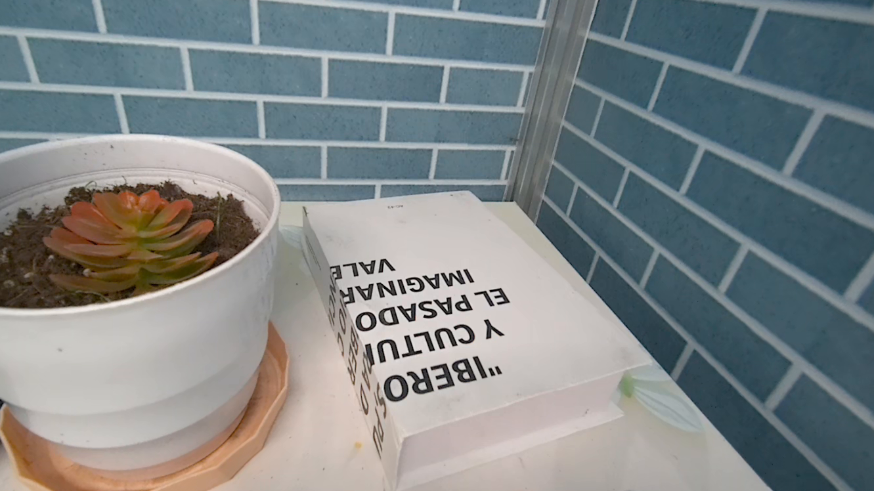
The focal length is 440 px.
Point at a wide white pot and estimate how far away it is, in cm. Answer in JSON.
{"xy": [125, 380], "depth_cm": 15.9}
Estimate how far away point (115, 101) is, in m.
0.422
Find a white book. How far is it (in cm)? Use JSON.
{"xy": [488, 361], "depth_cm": 25.3}
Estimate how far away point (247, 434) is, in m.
0.238
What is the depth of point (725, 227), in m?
0.325
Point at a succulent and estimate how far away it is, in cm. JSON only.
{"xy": [125, 235], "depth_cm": 18.9}
